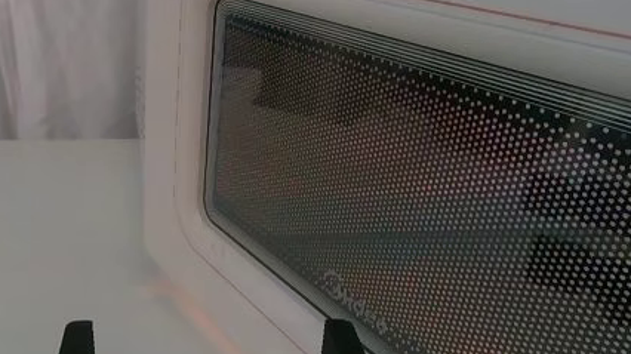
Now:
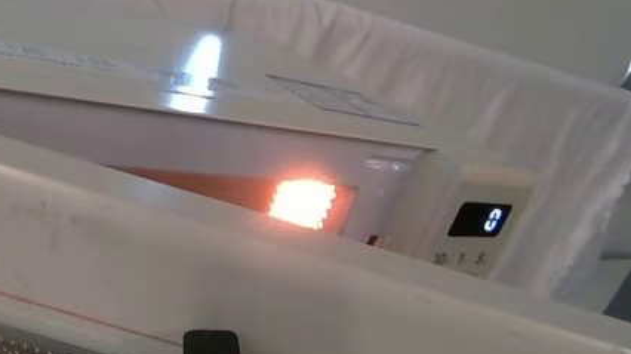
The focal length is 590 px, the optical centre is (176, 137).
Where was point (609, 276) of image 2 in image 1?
out of view
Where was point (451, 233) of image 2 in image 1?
out of view
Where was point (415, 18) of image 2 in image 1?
out of view
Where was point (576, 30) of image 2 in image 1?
out of view
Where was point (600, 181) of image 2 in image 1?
out of view
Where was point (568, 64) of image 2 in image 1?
out of view
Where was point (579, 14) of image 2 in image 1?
out of view
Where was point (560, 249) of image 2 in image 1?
out of view
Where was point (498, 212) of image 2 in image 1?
out of view
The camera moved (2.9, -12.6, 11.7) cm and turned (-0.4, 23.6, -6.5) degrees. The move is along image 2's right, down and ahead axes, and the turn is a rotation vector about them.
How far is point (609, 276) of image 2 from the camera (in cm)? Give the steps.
In image 1: out of view, so can't triangulate
Estimated depth ≈ 139.3 cm
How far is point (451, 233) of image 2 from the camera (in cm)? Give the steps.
In image 1: out of view, so can't triangulate
Estimated depth ≈ 34.8 cm
